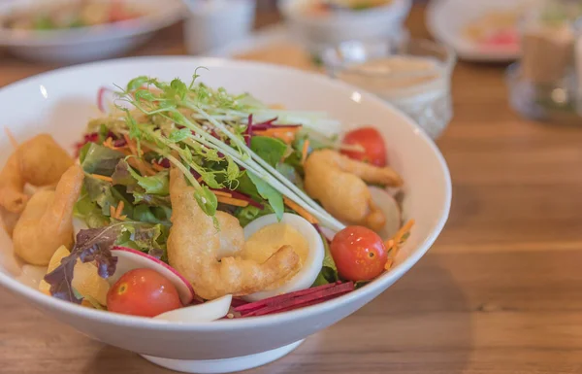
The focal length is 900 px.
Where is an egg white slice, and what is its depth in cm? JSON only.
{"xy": [307, 264], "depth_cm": 35.2}
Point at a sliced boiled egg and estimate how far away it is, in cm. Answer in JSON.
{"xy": [277, 238], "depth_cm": 36.5}
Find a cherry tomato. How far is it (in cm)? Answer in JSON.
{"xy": [143, 294], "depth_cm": 32.7}
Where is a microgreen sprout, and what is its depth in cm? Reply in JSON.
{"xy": [205, 138], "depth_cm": 36.3}
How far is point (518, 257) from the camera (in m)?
0.43
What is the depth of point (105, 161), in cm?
37.7
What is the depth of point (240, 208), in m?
0.37
